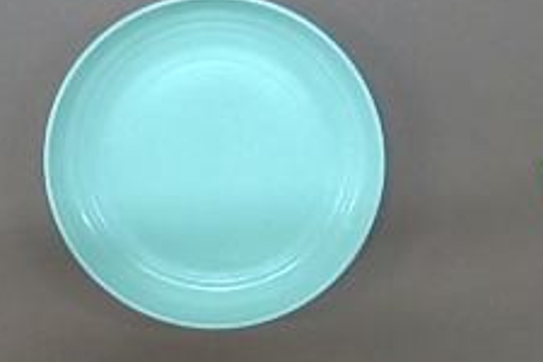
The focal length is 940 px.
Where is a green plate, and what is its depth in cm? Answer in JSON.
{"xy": [215, 146], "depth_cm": 56.3}
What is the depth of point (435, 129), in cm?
56.4
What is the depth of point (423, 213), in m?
0.57
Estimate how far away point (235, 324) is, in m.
0.56
